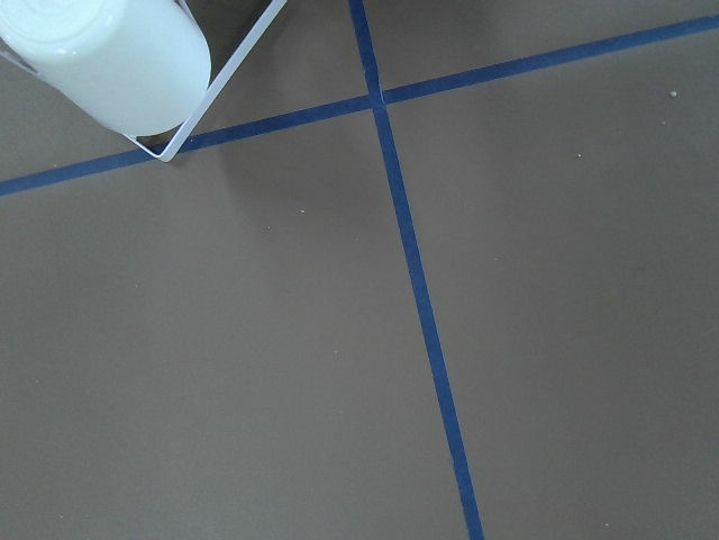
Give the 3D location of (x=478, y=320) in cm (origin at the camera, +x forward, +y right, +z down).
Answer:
(35.6, 8.0, 3.2)

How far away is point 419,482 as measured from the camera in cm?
35.6

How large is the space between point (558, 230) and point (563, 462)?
15.8cm

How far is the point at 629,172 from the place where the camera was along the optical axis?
353 mm

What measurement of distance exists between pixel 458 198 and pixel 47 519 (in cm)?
36.3

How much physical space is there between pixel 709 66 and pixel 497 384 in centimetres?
25.8

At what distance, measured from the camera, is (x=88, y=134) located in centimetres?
36.4

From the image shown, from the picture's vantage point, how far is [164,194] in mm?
362

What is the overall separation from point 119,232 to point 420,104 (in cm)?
22.6

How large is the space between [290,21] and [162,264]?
0.19 m

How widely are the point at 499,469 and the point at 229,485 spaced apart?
0.606 ft

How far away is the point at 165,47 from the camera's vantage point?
23.8cm

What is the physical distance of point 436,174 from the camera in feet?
1.17

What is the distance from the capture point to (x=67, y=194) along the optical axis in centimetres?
36.4

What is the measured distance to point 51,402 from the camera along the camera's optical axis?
0.36 meters

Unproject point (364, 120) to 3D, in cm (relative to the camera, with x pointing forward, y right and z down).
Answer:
(35.8, 0.3, -10.4)

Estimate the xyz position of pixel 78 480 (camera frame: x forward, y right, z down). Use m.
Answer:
(0.363, -0.197, 0.145)

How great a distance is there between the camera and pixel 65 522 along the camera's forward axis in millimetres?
363
